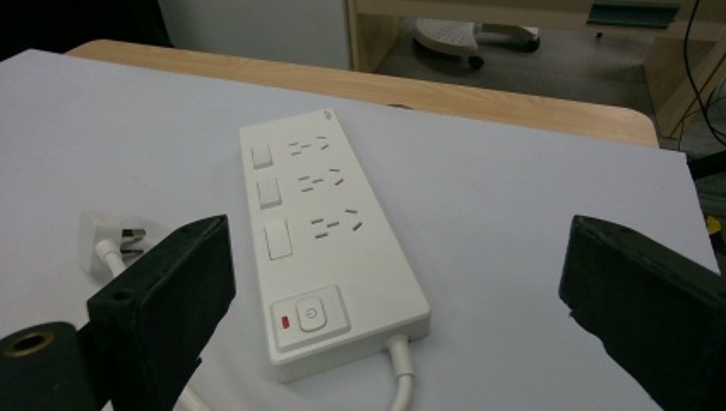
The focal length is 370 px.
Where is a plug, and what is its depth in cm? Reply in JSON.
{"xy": [105, 238], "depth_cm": 23.3}
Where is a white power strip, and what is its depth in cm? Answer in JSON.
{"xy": [343, 300], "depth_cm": 20.0}
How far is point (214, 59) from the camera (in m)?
0.53
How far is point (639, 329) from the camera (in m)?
0.07
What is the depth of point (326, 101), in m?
0.39
